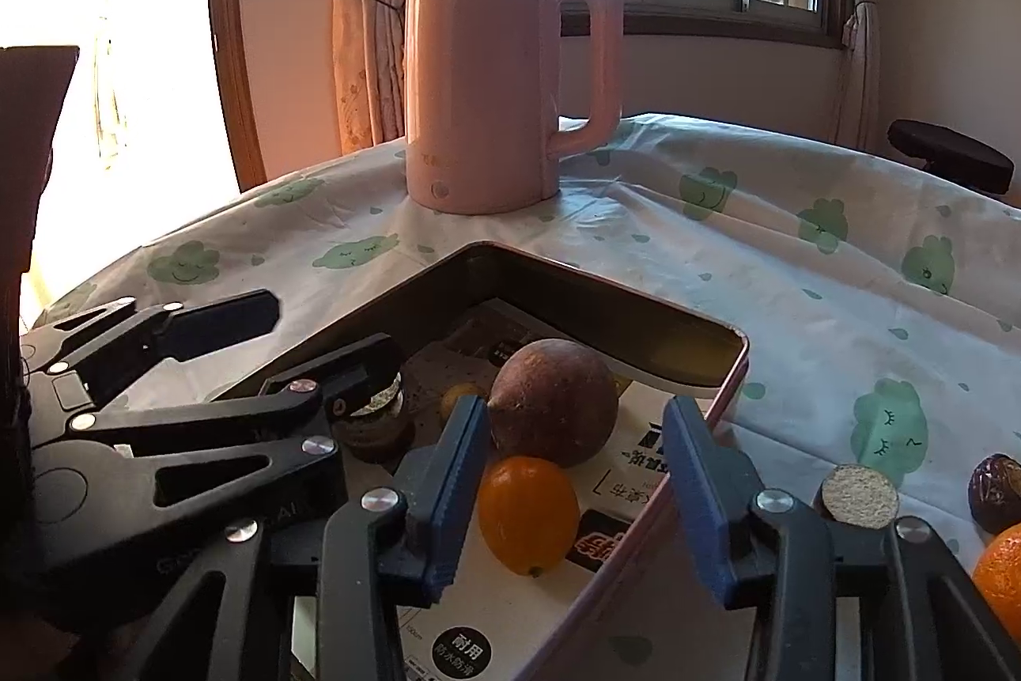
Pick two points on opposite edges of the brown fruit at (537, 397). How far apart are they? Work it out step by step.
Actual size ≈ 4.5 cm
Opposite edges: (491, 388), (617, 414)
Size in the image = sqrt((617 - 491)^2 + (414 - 388)^2) = 129 px
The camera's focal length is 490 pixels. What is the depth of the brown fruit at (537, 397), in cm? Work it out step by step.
Depth = focal length * actual size / size in the image = 490 * 4.5 / 129 = 17.1 cm
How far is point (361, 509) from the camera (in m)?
0.073
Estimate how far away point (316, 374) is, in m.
0.119
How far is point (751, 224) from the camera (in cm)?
33.9
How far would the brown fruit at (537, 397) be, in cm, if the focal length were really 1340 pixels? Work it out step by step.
Depth = focal length * actual size / size in the image = 1340 * 4.5 / 129 = 46.7 cm
